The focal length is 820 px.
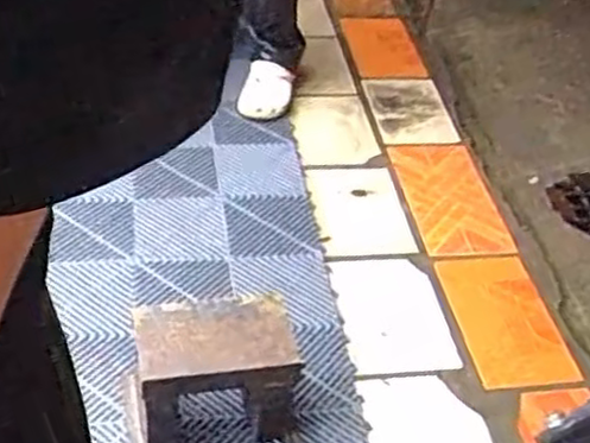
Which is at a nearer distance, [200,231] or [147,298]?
[147,298]

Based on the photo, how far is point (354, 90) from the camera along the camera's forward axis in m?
2.37

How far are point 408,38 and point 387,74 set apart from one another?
0.21m

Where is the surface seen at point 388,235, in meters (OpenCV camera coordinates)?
(0.218, 0.033, 1.922)

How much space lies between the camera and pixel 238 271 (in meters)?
1.74

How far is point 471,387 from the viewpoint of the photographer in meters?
1.54

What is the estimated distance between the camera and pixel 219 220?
6.006ft

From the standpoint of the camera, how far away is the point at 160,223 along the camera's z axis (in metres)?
1.81

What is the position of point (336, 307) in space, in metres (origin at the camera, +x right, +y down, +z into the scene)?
(0.086, 0.176, 1.698)

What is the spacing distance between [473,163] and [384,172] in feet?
0.74

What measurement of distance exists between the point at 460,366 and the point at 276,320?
43.2 centimetres

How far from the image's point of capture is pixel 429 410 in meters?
1.49

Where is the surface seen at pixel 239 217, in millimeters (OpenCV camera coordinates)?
(-124, -8, 1832)

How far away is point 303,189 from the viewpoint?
1.98m

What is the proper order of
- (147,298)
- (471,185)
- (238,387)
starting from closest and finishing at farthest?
(238,387), (147,298), (471,185)

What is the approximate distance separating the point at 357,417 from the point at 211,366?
330 mm

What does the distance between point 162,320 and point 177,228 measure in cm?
54.8

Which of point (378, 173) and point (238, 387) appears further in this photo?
point (378, 173)

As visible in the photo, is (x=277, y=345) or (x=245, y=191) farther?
(x=245, y=191)

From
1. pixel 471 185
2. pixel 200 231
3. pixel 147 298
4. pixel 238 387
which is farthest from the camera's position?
pixel 471 185

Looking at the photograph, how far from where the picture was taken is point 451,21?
110.23 inches

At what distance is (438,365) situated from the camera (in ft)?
5.23

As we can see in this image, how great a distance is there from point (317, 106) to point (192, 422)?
1.22 m
